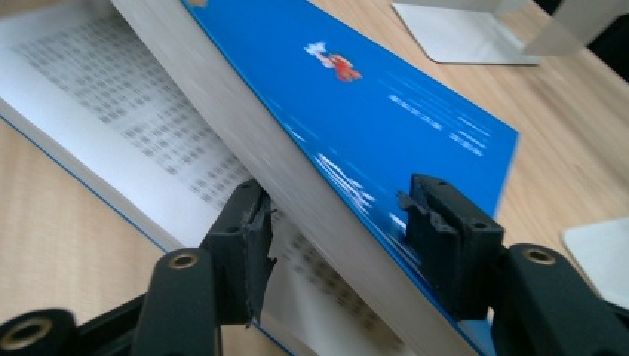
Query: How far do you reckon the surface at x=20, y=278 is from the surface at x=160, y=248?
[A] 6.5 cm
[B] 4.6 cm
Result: [B]
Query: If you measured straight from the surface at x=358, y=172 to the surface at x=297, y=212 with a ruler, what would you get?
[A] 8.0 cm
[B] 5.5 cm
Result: [B]
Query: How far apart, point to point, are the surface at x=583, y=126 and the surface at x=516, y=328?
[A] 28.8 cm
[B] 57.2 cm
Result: [A]
